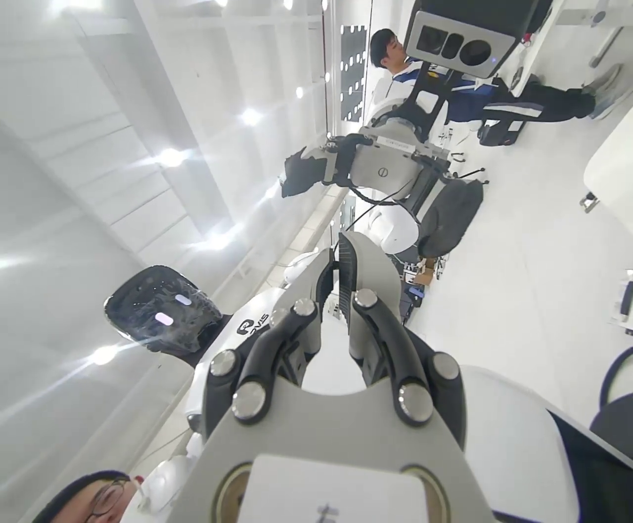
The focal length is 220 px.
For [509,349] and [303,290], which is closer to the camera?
[303,290]

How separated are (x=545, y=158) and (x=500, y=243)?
802 mm

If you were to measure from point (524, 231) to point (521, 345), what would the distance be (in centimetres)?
92.4

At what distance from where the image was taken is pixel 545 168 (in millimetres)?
1799

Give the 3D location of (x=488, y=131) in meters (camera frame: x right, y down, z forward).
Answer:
(1.625, -1.194, 2.347)

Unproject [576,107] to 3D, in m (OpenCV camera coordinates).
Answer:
(1.520, -0.861, 1.390)

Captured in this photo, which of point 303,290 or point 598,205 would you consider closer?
point 303,290

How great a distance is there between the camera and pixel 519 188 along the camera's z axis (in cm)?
211.1

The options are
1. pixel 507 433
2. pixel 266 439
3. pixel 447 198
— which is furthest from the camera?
pixel 507 433

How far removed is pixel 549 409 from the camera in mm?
390

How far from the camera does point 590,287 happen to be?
117.8 cm

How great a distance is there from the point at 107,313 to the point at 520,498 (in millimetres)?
740

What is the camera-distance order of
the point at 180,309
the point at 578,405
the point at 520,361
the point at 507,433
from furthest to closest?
the point at 520,361 > the point at 578,405 > the point at 180,309 > the point at 507,433

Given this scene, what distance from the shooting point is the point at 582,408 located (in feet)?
3.471

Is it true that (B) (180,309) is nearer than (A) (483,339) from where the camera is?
Yes

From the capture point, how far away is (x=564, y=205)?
1.502 m

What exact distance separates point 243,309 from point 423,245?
1.415 feet

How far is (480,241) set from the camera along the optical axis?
2694 millimetres

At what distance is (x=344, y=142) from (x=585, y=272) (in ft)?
5.717

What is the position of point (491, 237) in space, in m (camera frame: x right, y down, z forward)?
(1.732, -0.075, 2.439)

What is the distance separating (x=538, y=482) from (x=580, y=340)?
4.419ft

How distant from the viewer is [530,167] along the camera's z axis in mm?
2018

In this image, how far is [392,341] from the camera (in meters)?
0.071
